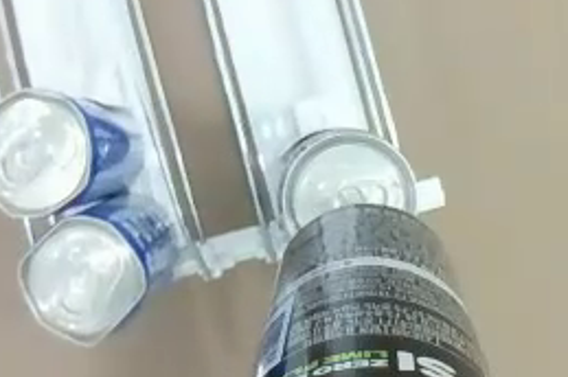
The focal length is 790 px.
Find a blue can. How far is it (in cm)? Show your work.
Position in the image: (93, 268)
Opposite edges: (59, 224), (138, 306)
Apparent size = √((138 - 59)² + (306 - 224)²) = 114 px
True size ≈ 4.7 cm
Distance from the camera = focal length · true size / apparent size = 790 · 4.7 / 114 = 32.6 cm
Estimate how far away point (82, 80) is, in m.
0.428
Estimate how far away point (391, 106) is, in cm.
45.4
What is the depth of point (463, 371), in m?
0.142
